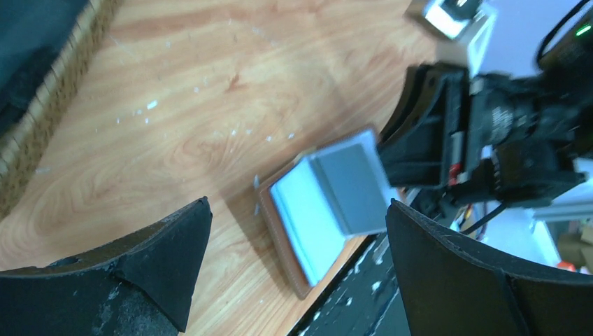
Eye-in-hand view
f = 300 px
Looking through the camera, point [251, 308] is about 24 cm away.
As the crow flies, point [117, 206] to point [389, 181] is 22 cm.
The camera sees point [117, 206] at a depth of 19 cm.
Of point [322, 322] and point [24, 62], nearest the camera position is point [24, 62].
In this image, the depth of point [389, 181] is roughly 28 cm.
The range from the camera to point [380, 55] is 43 cm.
